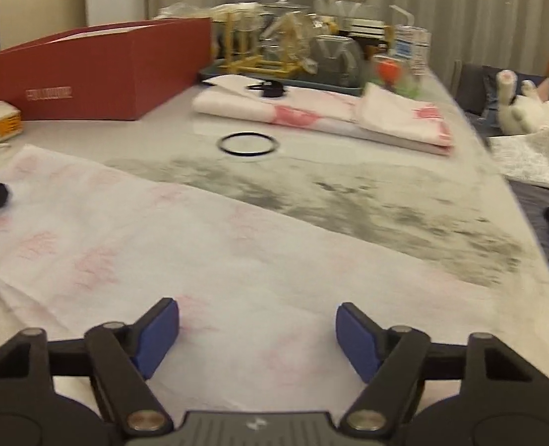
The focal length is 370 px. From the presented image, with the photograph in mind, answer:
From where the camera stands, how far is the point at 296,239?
20.8 centimetres

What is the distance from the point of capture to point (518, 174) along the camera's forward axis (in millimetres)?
1069

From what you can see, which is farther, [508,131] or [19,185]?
[508,131]

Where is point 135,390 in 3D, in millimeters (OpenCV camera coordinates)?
(-27, 32, 63)

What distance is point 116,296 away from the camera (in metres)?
0.162

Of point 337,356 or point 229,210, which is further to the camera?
point 229,210

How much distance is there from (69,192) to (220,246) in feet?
0.416

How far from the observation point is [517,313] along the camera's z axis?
173mm

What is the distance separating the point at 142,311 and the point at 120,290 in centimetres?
2.5

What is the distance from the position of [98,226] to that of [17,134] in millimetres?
292

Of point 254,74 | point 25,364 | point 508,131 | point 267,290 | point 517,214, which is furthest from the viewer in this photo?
point 508,131

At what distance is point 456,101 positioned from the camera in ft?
5.663

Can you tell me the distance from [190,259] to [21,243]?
0.373ft

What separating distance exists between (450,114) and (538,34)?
1.966 metres

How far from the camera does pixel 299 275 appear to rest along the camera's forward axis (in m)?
0.188

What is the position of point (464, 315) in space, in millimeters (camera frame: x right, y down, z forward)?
(89, 42, 152)

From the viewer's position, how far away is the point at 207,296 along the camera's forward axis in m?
0.175

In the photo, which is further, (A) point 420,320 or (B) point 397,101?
(B) point 397,101

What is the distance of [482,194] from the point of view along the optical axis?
0.950 feet

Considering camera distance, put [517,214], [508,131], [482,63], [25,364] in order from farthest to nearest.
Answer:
[482,63]
[508,131]
[517,214]
[25,364]

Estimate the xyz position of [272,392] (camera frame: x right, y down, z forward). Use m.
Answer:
(0.000, 0.067, 0.136)

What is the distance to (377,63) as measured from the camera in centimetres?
51.1

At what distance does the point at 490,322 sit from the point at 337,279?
8.2cm
